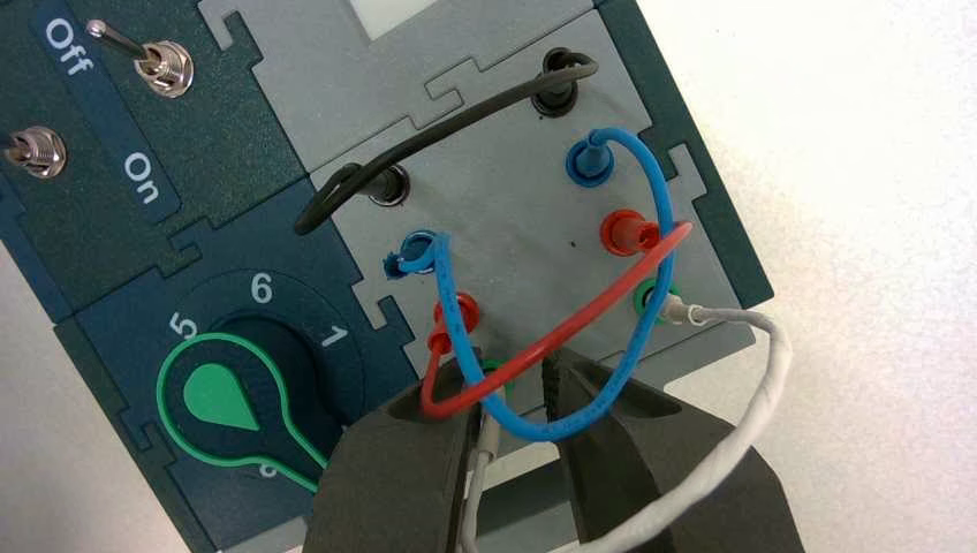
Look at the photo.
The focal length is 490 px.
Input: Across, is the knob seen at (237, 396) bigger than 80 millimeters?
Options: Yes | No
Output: No
